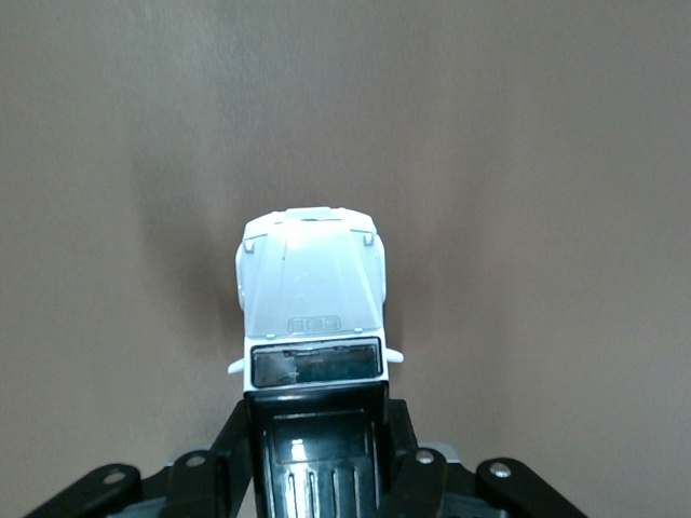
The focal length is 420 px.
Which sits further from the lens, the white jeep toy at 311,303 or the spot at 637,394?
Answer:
spot at 637,394
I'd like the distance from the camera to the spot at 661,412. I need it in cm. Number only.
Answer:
19.3
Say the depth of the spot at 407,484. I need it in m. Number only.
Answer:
0.099
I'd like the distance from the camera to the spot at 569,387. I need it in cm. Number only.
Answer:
18.5
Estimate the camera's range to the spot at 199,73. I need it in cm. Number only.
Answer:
14.5
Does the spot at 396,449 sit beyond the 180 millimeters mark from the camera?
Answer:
no
